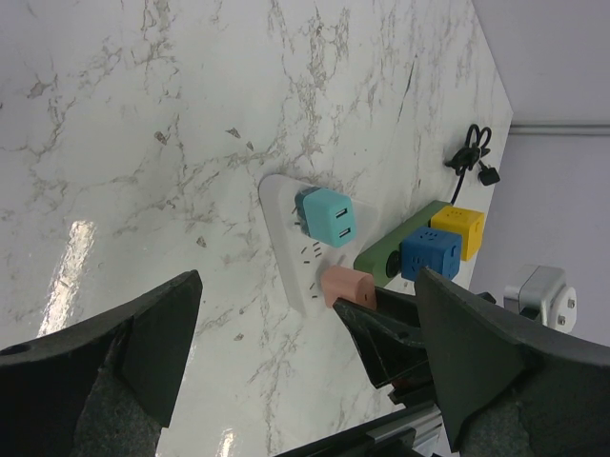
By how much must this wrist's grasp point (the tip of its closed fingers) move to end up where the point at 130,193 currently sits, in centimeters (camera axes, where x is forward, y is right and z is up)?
(9.7, -11.8, 4.3)

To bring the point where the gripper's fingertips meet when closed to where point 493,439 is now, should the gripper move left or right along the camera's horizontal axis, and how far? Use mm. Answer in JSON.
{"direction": "right", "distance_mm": 44}

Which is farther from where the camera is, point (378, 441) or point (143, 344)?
point (378, 441)

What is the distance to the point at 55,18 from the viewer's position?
0.655 ft

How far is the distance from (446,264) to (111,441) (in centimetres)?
44.2

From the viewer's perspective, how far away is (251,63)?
30.0 centimetres

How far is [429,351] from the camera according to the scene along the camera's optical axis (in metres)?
0.13

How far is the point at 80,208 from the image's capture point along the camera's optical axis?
22.5 centimetres

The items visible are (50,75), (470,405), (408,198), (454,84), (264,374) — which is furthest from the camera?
(454,84)

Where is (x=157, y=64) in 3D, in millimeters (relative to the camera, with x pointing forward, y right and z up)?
(245, -101, 110)

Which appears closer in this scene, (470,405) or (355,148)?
(470,405)

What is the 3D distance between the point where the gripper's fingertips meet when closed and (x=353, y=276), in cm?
19.3

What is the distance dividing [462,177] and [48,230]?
631mm

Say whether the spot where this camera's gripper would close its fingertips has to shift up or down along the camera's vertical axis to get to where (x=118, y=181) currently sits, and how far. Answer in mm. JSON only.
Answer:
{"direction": "up", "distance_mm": 50}

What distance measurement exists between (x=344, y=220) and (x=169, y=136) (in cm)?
14.5

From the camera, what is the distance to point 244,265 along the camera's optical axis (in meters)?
0.34

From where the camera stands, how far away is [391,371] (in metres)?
0.30

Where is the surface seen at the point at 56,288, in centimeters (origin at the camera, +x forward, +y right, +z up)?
(22.3, -15.3, -3.6)

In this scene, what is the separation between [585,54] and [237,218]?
0.71m

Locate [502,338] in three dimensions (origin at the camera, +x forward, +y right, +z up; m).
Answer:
(0.080, 0.042, -0.023)

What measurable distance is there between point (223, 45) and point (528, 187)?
0.88 m

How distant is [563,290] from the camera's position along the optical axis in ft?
0.73

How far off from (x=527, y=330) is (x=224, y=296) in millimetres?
272

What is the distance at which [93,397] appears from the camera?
0.249 feet

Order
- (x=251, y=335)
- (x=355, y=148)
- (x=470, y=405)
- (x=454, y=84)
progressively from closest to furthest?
(x=470, y=405)
(x=251, y=335)
(x=355, y=148)
(x=454, y=84)

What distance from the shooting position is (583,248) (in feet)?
2.70

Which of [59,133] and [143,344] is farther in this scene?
[59,133]
